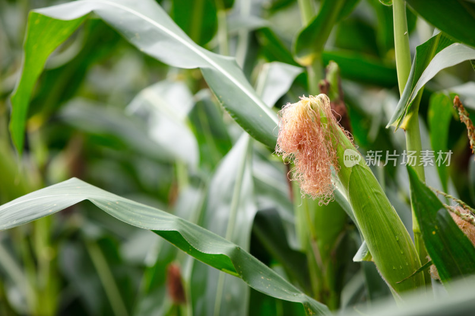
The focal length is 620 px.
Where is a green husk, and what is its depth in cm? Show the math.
Location: (361, 197)
Endpoints: (303, 99), (415, 288)
Apparent size = sqrt((415 - 303)^2 + (288 - 99)^2) = 220 px
True size: about 23.0 cm
Distance from the camera = focal length * true size / apparent size = 620 * 23.0 / 220 = 64.8 cm
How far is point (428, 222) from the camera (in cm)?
62.4
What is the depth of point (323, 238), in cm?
86.8
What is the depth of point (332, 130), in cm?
65.1
